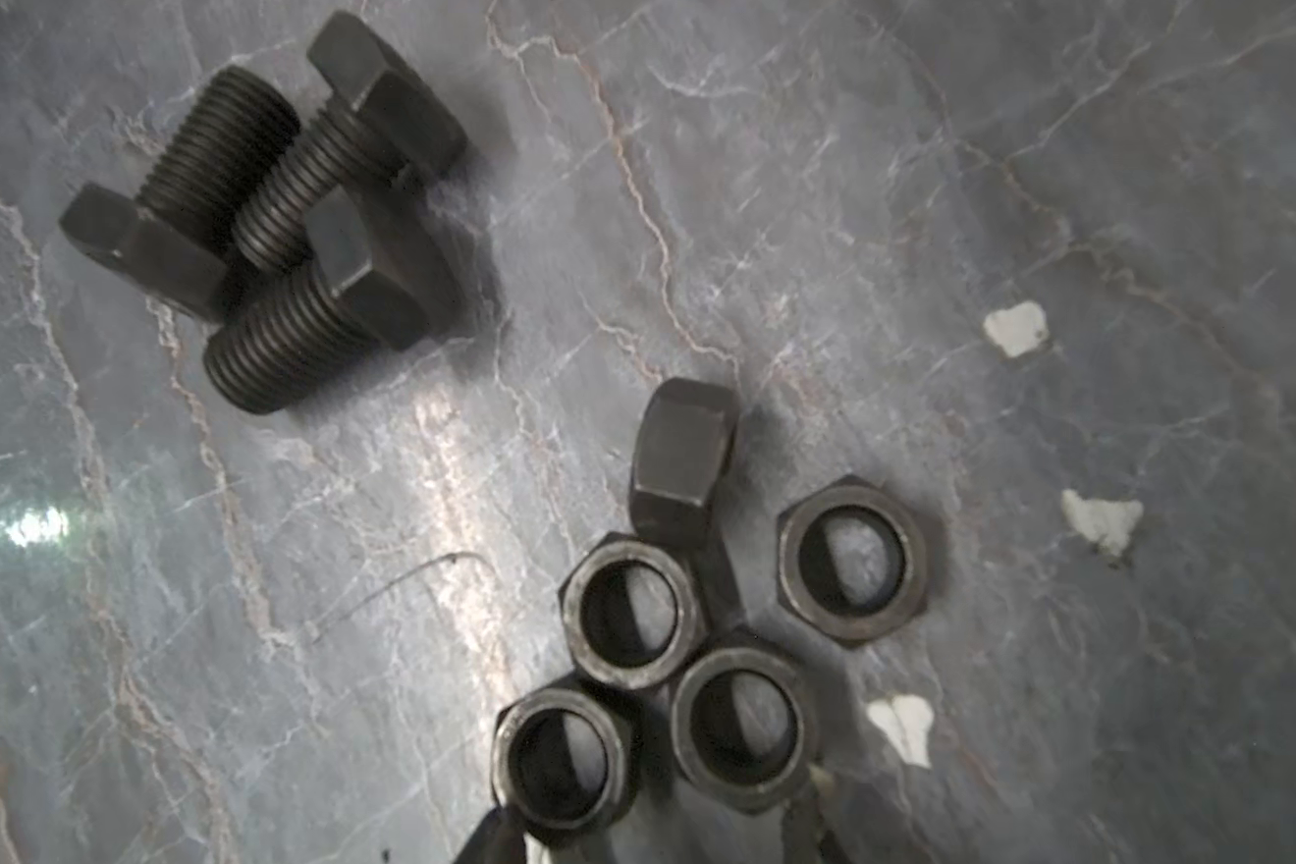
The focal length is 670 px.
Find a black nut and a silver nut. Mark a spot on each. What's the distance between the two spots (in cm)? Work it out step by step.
Black nut: at (682, 526), depth ≈ 9.5 cm
Silver nut: at (611, 653), depth ≈ 10.3 cm
Difference in the image plane ≈ 2.2 cm
Depth difference = 10.3 - 9.5 = 0.8 cm
Total distance = √(difference in the image plane² + depth difference²) = √(2.2² + 0.8²) = 2.3 cm
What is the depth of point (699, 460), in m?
0.090
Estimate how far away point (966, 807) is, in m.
0.097
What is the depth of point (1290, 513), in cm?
9.5
